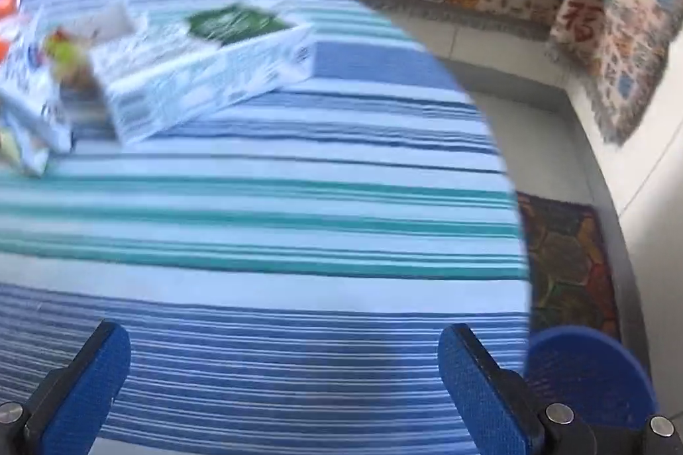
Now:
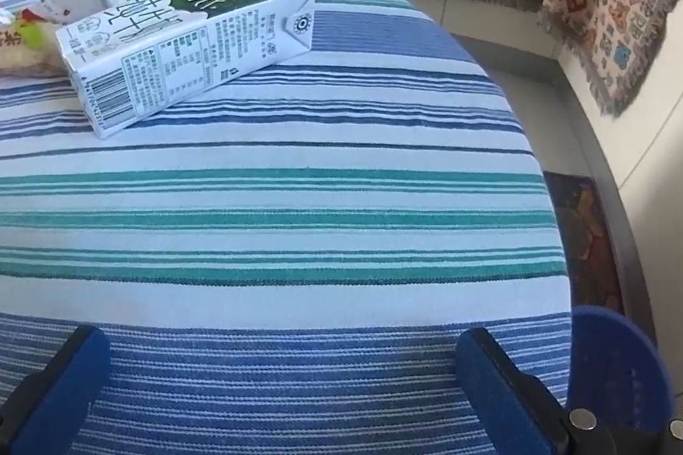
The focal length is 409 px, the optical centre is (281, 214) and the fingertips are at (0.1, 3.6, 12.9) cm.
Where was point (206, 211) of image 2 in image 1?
[210, 212]
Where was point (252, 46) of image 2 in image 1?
[258, 73]
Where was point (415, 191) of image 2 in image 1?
[391, 202]
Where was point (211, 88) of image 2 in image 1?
[221, 108]
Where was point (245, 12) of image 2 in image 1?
[253, 43]
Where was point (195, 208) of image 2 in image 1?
[201, 209]
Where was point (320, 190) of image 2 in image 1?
[309, 198]
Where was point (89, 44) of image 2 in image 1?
[117, 65]
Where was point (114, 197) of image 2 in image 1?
[132, 197]
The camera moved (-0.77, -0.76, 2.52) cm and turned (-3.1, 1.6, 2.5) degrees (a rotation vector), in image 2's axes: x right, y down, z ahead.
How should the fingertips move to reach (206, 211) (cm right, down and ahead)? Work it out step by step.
In image 1: (210, 212)
Lens distortion: small
With the camera's turn undone = (210, 212) rotated by (3.1, -1.6, -2.5) degrees = (198, 193)
Disparity in y = 193 - 211 = -18 px
Pixels from centre = 193 - 214 = -21 px
Depth = (focal length · move down - pixels from centre · move ahead) / disparity = (409 · (-0.76) - (-21) · 2.52) / (-18) = (-310.84 - (-52.92)) / (-18) = -257.92 / (-18) = 14.3 cm
Right of the camera = (x - centre x) · depth / focal length = (206 - 281) · 14.3 / 409 = -2.6 cm
Down from the camera = (y - centre y) · depth / focal length = (211 - 214) · 14.3 / 409 = -0.1 cm
Offset = (right, down, depth) - fingertips = (-2.6, -0.1, 14.3) - (0.1, 3.6, 12.9) = (-2.7, -3.7, 1.4) cm
Would the fingertips close on that exact spot? no
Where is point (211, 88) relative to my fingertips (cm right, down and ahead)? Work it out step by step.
In image 1: (221, 108)
Lens distortion: small
With the camera's turn undone = (221, 108) rotated by (3.1, -1.6, -2.5) degrees = (203, 87)
Disparity in x = 203 - 211 = -8 px, too small to triangulate
Depth by eye ≈ 17.5 cm
Right of the camera ≈ -3.1 cm
Down from the camera ≈ -5.6 cm
Offset = (right, down, depth) - fingertips = (-3.1, -5.6, 17.5) - (0.1, 3.6, 12.9) = (-3.2, -9.2, 4.6) cm
Would the fingertips close on that exact spot? no
